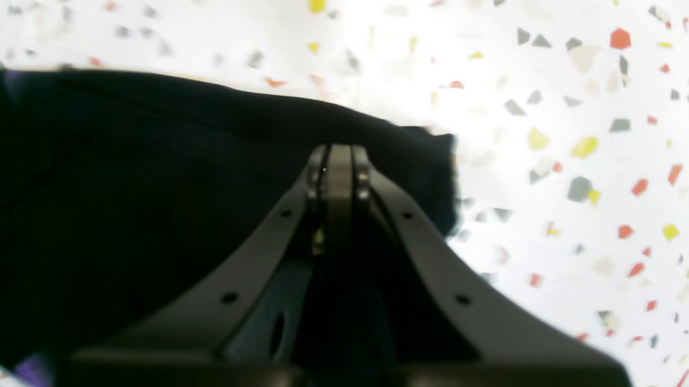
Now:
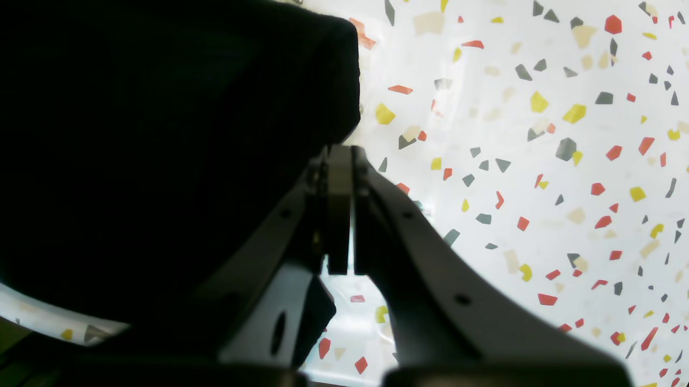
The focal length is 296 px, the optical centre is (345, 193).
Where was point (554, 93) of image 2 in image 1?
[556, 126]
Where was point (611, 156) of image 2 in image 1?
[637, 191]
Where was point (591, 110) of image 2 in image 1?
[605, 140]
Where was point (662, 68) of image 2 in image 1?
[683, 80]
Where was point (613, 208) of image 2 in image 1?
[646, 252]
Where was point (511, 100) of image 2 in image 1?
[504, 141]
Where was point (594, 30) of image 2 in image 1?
[597, 49]
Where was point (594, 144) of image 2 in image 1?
[613, 180]
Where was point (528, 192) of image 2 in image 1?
[538, 242]
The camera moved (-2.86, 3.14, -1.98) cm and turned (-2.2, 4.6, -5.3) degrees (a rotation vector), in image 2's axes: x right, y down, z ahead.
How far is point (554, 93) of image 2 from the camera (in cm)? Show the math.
In image 1: (556, 126)
Lens distortion: small
Without the rotation = (556, 126) rotated by (2.2, -4.6, 5.3) degrees = (529, 136)
Disparity in y = 136 − 93 = 43 px
Pixels from centre = 136 − 193 = -57 px
Depth = (focal length × move down − pixels from centre × move ahead) / disparity = (296 × 3.14 − (-57) × (-1.98)) / 43 = (929.44 − 112.86) / 43 = 816.58 / 43 = 19.0 cm
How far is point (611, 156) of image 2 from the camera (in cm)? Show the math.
In image 1: (637, 191)
Lens distortion: small
Without the rotation = (637, 191) rotated by (2.2, -4.6, 5.3) degrees = (593, 204)
Disparity in y = 204 − 156 = 48 px
Pixels from centre = 204 − 193 = 11 px
Depth = (focal length × move down − pixels from centre × move ahead) / disparity = (296 × 3.14 − 11 × (-1.98)) / 48 = (929.44 − (-21.78)) / 48 = 951.22 / 48 = 19.8 cm
